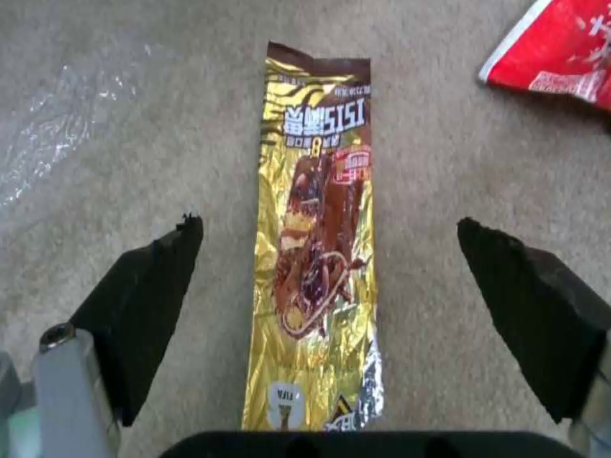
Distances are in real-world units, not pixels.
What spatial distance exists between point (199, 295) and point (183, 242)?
82 millimetres

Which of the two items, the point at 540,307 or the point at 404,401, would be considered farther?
the point at 404,401

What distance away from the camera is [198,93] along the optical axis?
0.224 m

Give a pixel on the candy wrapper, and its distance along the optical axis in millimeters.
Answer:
(316, 254), 182 millimeters

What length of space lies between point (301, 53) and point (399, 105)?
78 millimetres

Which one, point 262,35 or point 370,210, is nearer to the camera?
point 370,210

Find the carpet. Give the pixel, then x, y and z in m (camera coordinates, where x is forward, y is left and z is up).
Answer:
[126,157], at (0.208, 0.121, 0.036)

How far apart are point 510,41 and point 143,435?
320 millimetres

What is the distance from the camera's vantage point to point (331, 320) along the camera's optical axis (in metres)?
0.170

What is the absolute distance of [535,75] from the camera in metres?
0.226

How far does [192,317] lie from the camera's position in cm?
18.0

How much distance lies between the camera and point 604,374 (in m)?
0.069

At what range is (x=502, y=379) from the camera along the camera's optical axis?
17.7 cm

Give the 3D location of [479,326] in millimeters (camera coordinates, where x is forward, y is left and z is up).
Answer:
(185, -104, -44)

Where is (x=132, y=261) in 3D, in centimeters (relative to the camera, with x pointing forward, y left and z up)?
(9.1, 5.1, -0.7)

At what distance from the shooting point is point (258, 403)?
0.152 metres

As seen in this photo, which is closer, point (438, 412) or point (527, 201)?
point (438, 412)

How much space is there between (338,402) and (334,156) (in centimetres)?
11.4

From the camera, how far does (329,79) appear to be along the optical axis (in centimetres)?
22.2
